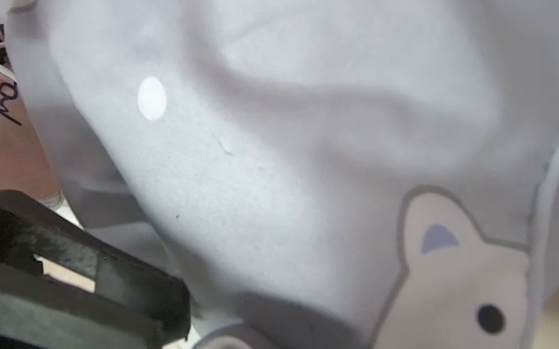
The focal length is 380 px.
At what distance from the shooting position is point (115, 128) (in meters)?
0.10

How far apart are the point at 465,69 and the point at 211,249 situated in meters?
0.07

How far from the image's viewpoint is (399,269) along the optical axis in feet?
0.29

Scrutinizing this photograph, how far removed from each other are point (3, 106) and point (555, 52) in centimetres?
26.9

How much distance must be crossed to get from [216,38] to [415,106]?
0.152 feet

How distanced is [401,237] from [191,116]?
0.179 ft

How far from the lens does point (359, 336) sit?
9.2cm

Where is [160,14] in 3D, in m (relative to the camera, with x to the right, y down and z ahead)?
(-0.031, -0.039, 0.094)

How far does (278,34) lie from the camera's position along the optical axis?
0.09m

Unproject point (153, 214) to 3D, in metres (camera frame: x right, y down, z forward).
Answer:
(-0.038, 0.011, 0.106)

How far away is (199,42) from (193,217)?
0.04 meters

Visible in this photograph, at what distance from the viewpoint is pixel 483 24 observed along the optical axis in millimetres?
85

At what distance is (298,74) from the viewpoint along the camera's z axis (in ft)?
0.29

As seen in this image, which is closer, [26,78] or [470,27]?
[470,27]

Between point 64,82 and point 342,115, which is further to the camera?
point 64,82

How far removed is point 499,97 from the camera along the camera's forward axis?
3.41 inches

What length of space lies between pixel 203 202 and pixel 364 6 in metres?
0.06

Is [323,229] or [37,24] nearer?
[323,229]

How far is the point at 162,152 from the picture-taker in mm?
98

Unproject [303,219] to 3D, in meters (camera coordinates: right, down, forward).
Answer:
(0.004, 0.009, 0.088)

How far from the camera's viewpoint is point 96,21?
0.10 m
